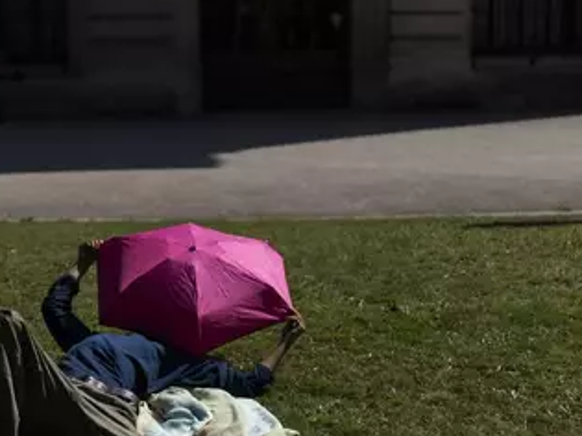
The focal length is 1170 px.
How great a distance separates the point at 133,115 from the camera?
894 inches

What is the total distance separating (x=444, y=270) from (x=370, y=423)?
3199 mm

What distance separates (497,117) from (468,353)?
16.5m

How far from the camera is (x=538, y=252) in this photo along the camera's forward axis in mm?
9522

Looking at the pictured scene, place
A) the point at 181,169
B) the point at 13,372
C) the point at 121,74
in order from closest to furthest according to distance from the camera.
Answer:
the point at 13,372 → the point at 181,169 → the point at 121,74

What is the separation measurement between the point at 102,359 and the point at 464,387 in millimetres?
2048

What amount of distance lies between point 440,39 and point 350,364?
702 inches

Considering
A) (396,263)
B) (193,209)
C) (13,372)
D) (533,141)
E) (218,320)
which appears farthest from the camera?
(533,141)

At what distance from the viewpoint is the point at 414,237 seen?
33.2 feet

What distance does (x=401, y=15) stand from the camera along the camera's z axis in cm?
2354

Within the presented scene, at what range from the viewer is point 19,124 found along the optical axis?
21.7 m

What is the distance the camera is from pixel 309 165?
1576 centimetres

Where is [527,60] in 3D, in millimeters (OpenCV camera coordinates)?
(4837, -3249, 24597)

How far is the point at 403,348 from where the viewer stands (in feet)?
23.0

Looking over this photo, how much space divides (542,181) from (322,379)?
26.3 ft

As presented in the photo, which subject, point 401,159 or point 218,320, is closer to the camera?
point 218,320

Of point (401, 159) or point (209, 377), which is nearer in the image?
point (209, 377)

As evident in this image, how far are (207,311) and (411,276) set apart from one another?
343 cm

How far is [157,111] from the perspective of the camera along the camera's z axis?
2284cm

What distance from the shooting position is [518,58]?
2461cm

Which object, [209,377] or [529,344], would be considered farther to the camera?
[529,344]

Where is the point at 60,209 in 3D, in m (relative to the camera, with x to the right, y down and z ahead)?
(-2.38, -0.09, 11.93)

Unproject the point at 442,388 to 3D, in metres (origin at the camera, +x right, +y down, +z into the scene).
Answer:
(0.80, 0.91, 6.31)
